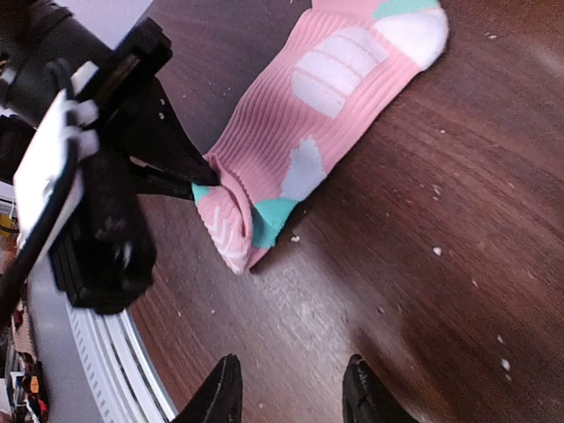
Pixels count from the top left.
How much does the wrist need to advance for the fingertips to be even with the sock near x=344, y=63, in metres?
0.096 meters
Would you say the end effector should go up or down, in its camera view, to point directly at the sock near x=344, y=63?
up
left or right for the sock near x=344, y=63
right
